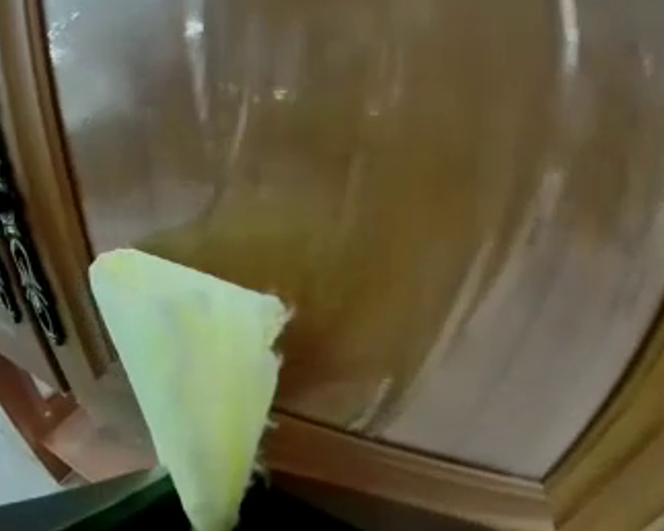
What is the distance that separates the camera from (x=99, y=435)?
12.92 inches

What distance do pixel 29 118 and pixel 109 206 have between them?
0.043 meters

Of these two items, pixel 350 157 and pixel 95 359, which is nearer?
pixel 350 157

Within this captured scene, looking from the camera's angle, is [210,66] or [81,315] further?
[81,315]

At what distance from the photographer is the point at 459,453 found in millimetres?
84

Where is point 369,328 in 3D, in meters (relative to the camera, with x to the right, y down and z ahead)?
(0.009, 0.015, 0.076)

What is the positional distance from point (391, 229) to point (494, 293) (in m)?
0.025

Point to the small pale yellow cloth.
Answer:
(194,377)

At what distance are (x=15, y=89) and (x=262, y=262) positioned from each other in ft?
0.330

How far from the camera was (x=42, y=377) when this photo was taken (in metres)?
0.121

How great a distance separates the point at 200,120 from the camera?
0.210ft

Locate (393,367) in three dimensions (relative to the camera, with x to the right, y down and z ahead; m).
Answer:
(0.016, 0.025, 0.079)

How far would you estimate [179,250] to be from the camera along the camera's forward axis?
84 millimetres

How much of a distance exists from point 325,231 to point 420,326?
30 mm

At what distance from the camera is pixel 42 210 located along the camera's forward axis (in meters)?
0.077

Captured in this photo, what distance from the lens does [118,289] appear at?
8.7 cm

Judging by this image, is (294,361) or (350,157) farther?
(294,361)

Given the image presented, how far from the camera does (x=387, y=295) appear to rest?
0.237 feet
